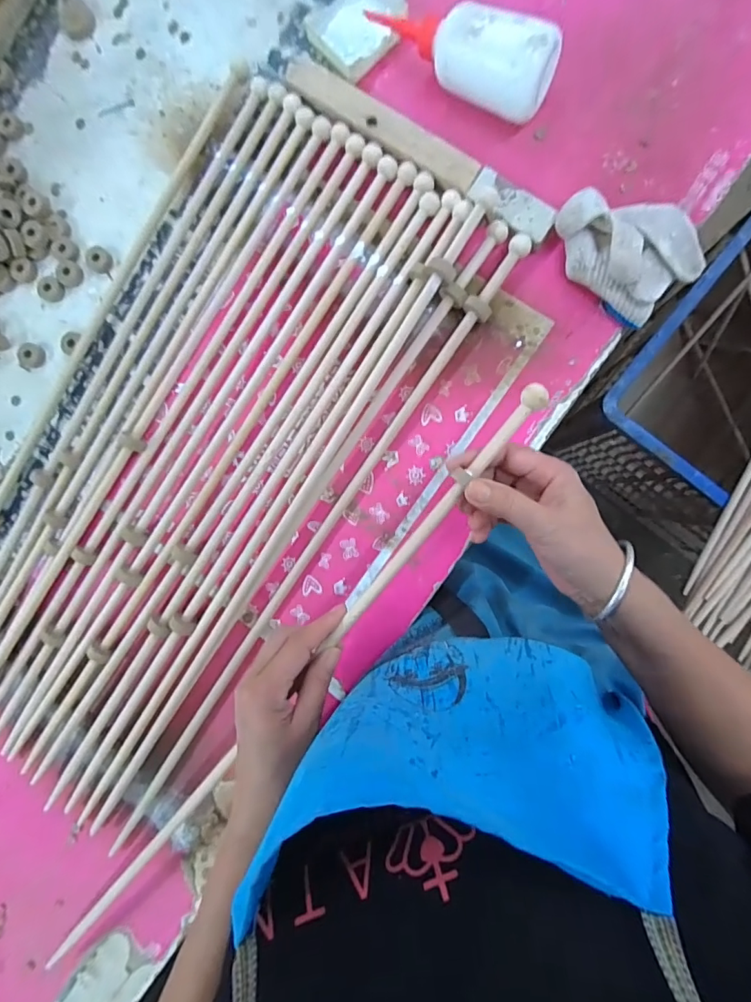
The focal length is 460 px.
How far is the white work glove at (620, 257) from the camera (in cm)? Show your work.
Edge pixels: (574, 194), (691, 283)
Actual span: about 12.4 cm
Apparent span = sqrt((691 - 574)^2 + (283 - 194)^2) = 147 px
Depth = focal length * actual span / apparent span = 460 * 12.4 / 147 = 38.8 cm
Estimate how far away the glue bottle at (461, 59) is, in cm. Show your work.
Edge pixels: (364, 14), (554, 76)
Actual span: about 17.6 cm
Apparent span = sqrt((554 - 364)^2 + (76 - 14)^2) = 200 px
Depth = focal length * actual span / apparent span = 460 * 17.6 / 200 = 40.5 cm
